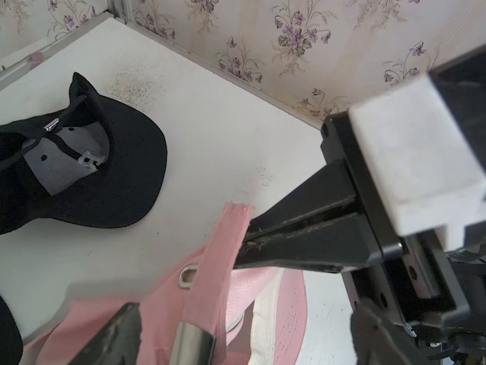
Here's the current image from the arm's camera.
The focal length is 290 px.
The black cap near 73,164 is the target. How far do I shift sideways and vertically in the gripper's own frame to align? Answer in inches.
left 10.3 and down 4.8
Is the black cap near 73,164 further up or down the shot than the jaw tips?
up
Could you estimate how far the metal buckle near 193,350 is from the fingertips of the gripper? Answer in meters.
0.038
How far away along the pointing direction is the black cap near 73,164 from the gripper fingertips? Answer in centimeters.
31.4
